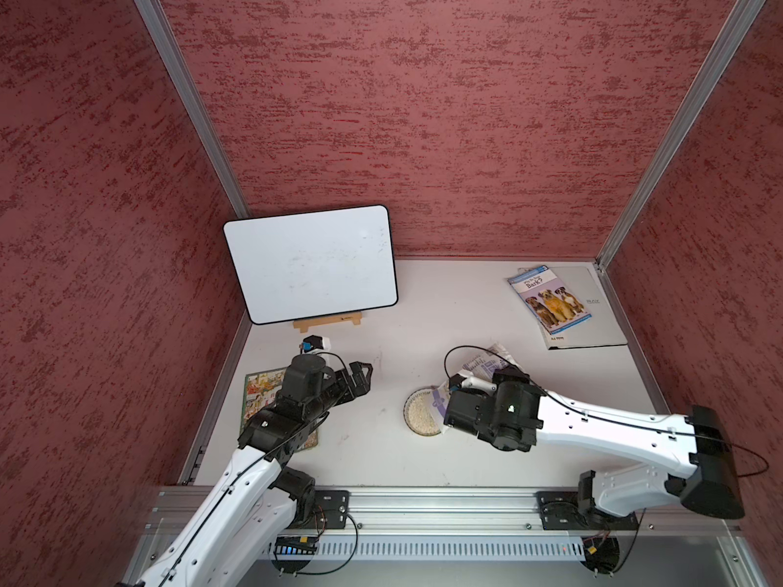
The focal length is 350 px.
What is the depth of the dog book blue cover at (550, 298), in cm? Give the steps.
Endpoints: (528, 271), (571, 326)
Physical size ~ 22.1 cm
Size in pixels = sqrt((571 - 528)**2 + (326 - 271)**2) = 70 px
Distance = focal length * physical size / size in pixels = 350 * 22.1 / 70 = 110.5 cm
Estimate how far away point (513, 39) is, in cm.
76.0
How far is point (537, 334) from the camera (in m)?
1.048
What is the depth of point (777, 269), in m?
0.670
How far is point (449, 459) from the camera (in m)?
0.825
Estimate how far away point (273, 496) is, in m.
0.628
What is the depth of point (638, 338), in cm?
108.6
